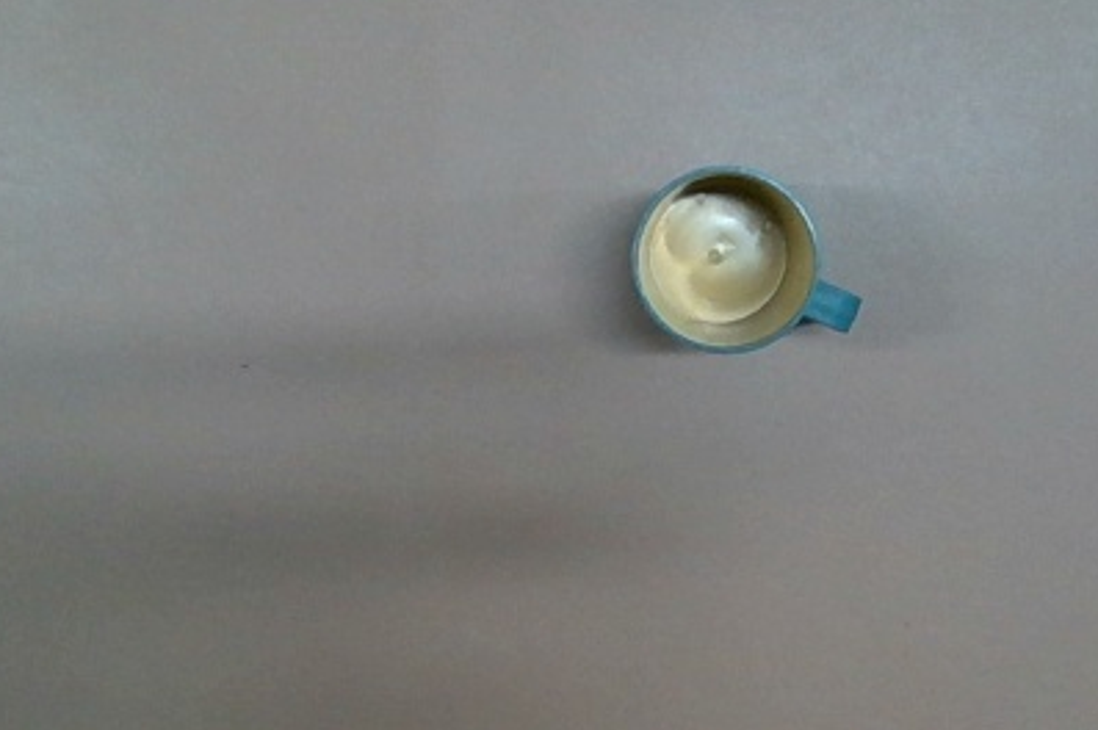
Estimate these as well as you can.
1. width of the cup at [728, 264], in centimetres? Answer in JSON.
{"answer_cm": 9.3}
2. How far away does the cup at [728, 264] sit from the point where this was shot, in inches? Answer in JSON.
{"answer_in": 22.1}
